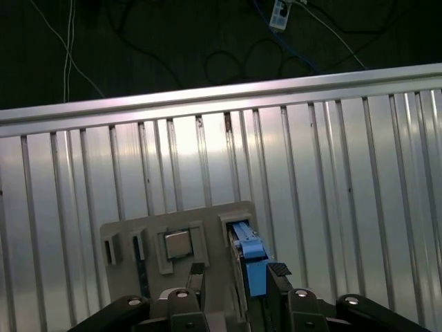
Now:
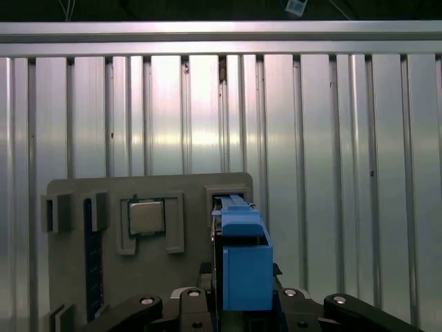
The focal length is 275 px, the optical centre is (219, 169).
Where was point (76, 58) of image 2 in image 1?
[116, 125]
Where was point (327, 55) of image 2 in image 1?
[306, 103]
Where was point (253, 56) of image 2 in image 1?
[250, 110]
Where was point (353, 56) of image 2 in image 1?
[326, 102]
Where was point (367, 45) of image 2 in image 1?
[336, 92]
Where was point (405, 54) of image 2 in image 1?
[366, 97]
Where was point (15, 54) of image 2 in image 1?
[70, 127]
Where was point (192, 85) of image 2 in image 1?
[206, 136]
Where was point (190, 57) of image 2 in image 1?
[203, 116]
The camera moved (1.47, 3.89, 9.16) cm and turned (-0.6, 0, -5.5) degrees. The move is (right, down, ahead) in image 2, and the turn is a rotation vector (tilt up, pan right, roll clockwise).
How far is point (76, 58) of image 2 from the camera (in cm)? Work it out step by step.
In image 1: (116, 125)
Lens distortion: small
Without the rotation = (116, 125) rotated by (0.6, 0, 5.5) degrees = (121, 112)
Shift in y = 112 - 58 = 54 px
Pixels from centre = 112 - 169 = -57 px
Depth = (focal length * move down - pixels from centre * move ahead) / shift = (275 * 3.89 - (-57) * 9.16) / 54 = (1069.75 - (-522.12)) / 54 = 1591.87 / 54 = 29.5 cm
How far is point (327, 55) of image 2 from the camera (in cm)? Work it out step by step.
In image 1: (306, 103)
Lens distortion: small
Without the rotation = (306, 103) rotated by (0.6, 0, 5.5) degrees = (312, 109)
Shift in y = 109 - 55 = 54 px
Pixels from centre = 109 - 169 = -60 px
Depth = (focal length * move down - pixels from centre * move ahead) / shift = (275 * 3.89 - (-60) * 9.16) / 54 = (1069.75 - (-549.6)) / 54 = 1619.35 / 54 = 30.0 cm
